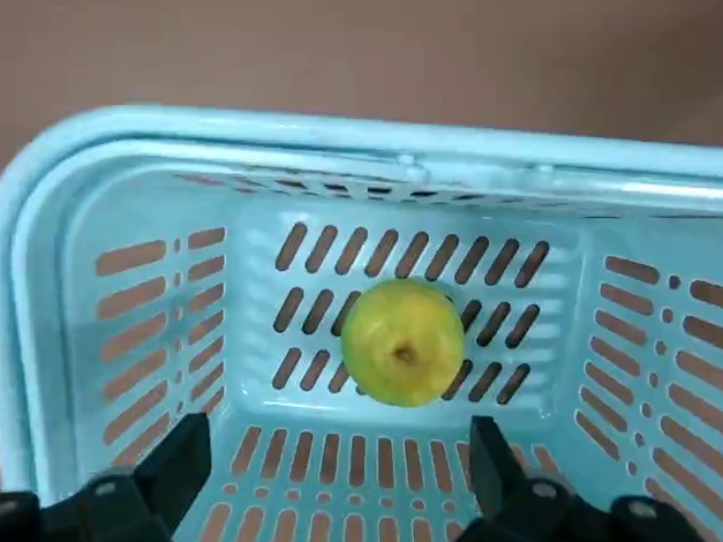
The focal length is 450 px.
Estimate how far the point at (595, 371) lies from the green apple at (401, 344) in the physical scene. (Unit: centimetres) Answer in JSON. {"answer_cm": 14.5}
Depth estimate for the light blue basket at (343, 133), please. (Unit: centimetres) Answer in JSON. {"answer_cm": 13.9}
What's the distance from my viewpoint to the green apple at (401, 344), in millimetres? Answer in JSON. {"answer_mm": 267}
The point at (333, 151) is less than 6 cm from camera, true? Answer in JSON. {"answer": false}
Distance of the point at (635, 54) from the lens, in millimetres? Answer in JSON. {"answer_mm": 297}
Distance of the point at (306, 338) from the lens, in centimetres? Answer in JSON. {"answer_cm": 33.9}
